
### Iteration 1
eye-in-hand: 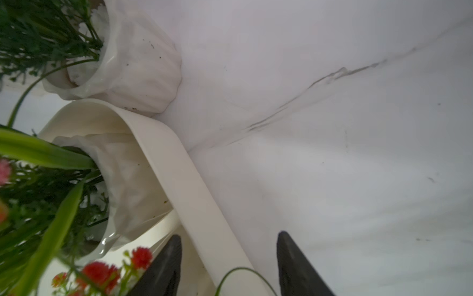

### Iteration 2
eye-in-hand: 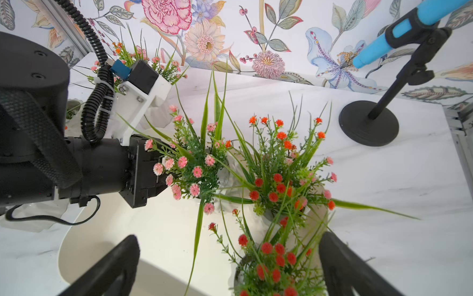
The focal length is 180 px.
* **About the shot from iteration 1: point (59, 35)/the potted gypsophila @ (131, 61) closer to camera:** Point (59, 35).
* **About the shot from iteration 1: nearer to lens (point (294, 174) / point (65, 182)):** Point (65, 182).
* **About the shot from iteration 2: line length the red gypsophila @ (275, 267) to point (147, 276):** 24.7 cm.
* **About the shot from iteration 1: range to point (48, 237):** 7.8 cm.
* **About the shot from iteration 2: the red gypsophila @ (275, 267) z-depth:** 16.4 cm.
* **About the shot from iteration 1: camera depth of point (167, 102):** 18.2 cm.
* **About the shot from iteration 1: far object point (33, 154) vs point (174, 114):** Point (174, 114).
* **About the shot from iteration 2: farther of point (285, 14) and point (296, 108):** Point (296, 108).
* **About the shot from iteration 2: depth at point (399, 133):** 40.4 cm.
